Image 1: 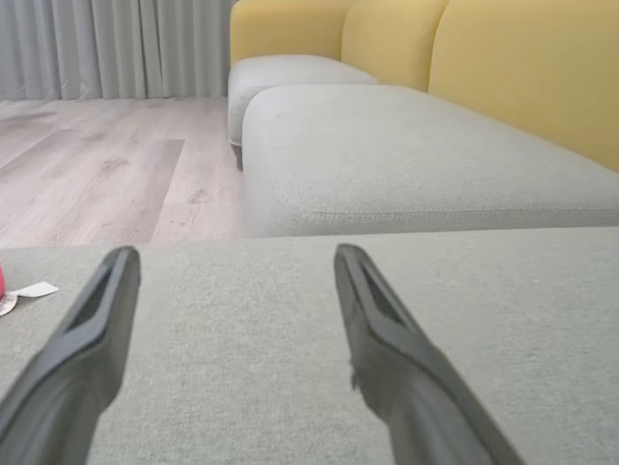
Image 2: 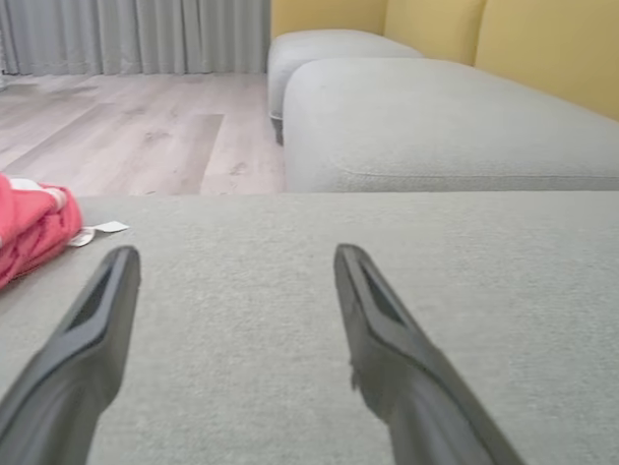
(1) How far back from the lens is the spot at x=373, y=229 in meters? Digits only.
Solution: 0.41
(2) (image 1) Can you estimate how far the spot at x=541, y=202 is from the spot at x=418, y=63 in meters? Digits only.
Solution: 1.17
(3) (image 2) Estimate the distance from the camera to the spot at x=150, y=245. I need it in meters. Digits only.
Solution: 0.38
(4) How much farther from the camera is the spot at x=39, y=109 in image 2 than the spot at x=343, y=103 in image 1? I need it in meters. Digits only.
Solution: 1.24
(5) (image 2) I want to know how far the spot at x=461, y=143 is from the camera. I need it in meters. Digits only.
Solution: 0.76
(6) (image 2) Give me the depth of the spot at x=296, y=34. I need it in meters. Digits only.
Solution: 2.65
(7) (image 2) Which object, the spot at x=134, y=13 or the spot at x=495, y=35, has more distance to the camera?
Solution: spot at x=134, y=13
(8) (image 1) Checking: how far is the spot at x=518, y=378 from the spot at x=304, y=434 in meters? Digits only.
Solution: 0.13
